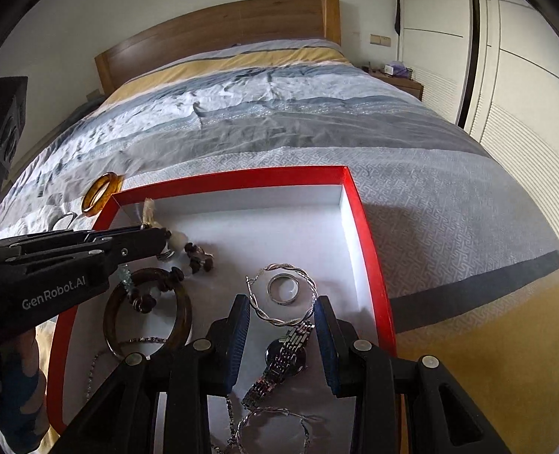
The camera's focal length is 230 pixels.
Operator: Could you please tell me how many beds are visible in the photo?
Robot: One bed
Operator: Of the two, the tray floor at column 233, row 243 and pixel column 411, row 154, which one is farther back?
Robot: pixel column 411, row 154
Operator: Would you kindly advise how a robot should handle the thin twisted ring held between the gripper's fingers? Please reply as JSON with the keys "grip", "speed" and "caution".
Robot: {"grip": "light but secure", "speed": "slow", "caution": "avoid squeezing hard, as the thin band could bend, and keep it from snagging on nearby items"}
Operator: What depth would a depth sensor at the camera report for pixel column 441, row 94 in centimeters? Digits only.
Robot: 95.3
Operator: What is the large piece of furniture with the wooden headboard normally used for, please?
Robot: Sleeping or resting
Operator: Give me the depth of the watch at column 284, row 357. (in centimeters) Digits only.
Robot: 10.5
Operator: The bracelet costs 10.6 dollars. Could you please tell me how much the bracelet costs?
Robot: 10.6 dollars
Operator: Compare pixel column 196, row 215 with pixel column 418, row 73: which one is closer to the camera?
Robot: pixel column 196, row 215
